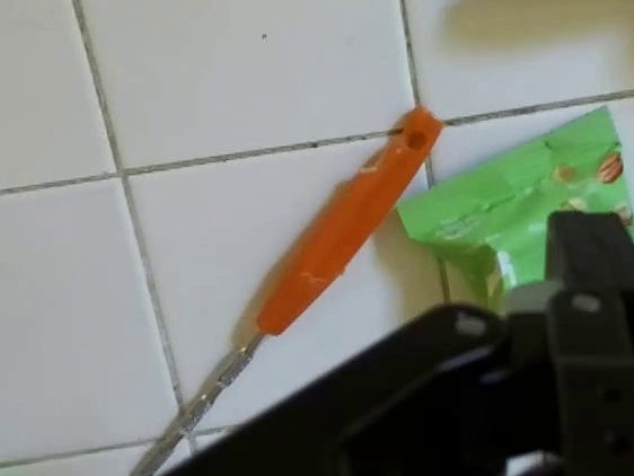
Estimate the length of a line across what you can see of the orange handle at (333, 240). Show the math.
Actual span ≈ 10.4 cm
Opposite edges: (262, 331), (433, 115)
Apparent span = √((433 − 262)² + (331 − 115)²) = 275 px
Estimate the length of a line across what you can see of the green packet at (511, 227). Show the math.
Actual span ≈ 7.3 cm
Opposite edges: (442, 260), (623, 176)
Apparent span = √((623 − 442)² + (260 − 176)²) = 200 px
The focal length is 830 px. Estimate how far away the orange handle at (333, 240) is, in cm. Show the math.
Distance = focal length × actual span ÷ apparent span = 830 × 10.4 ÷ 275 = 31.4 cm
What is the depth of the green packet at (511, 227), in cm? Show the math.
Distance = focal length × actual span ÷ apparent span = 830 × 7.3 ÷ 200 = 30.3 cm
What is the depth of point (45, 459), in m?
0.34
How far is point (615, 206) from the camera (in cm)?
30.2
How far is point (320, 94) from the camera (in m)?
0.30
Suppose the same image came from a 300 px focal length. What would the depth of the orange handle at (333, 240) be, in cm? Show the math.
Distance = focal length × actual span ÷ apparent span = 300 × 10.4 ÷ 275 = 11.3 cm
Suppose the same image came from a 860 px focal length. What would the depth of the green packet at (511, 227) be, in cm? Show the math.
Distance = focal length × actual span ÷ apparent span = 860 × 7.3 ÷ 200 = 31.4 cm
